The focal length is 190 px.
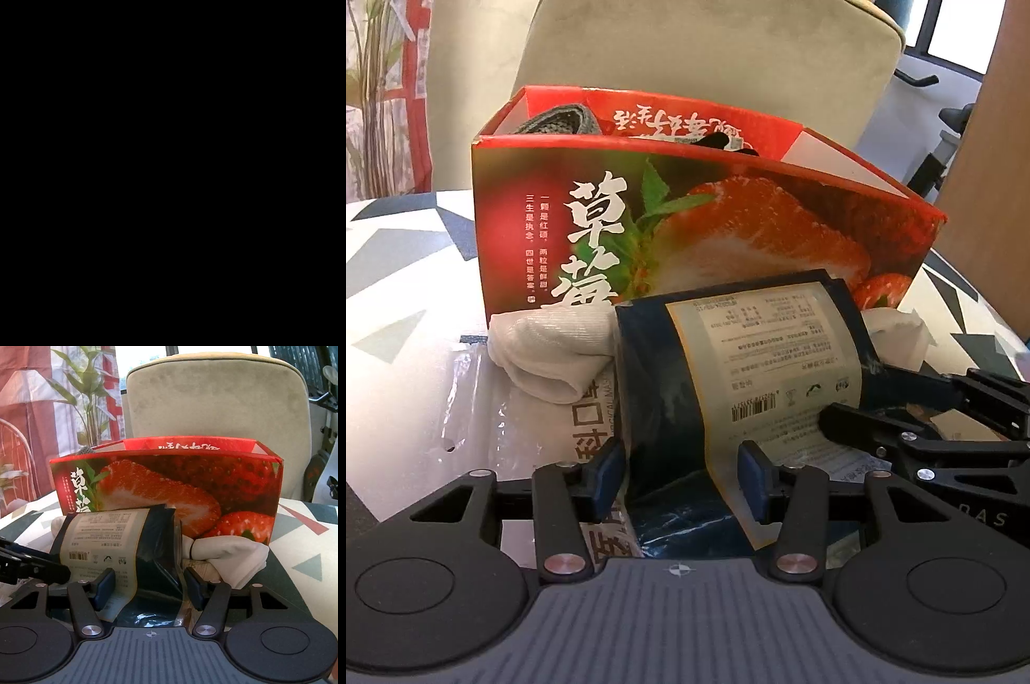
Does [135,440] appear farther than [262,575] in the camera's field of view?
Yes

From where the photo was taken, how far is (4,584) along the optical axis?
0.592ft

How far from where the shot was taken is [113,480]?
0.724 ft

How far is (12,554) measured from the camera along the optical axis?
0.109 metres

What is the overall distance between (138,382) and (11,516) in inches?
18.22

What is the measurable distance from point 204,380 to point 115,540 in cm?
33.6

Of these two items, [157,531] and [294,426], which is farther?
[294,426]

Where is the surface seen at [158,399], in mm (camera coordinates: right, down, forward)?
(-16, -249, 368)

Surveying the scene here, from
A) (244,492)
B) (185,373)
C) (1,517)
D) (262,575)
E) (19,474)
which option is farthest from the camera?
(19,474)

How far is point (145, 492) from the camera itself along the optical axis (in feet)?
0.699

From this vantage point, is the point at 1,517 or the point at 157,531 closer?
the point at 157,531

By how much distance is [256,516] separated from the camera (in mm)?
183

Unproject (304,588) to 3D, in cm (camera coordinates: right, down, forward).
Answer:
(15.6, 7.8, 16.8)

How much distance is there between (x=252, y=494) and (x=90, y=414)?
0.720 m

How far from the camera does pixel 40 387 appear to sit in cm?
41.7

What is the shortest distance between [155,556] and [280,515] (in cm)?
29.3

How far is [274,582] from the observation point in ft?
0.608

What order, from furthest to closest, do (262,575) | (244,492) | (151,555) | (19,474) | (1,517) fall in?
(19,474), (1,517), (262,575), (244,492), (151,555)

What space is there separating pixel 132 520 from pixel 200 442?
27.3cm

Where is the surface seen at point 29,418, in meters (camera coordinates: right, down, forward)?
(-0.409, -0.306, 0.421)

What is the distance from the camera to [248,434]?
35.6 cm

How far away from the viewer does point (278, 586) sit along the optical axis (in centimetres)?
18.0

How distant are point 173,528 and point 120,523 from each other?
4.9 centimetres
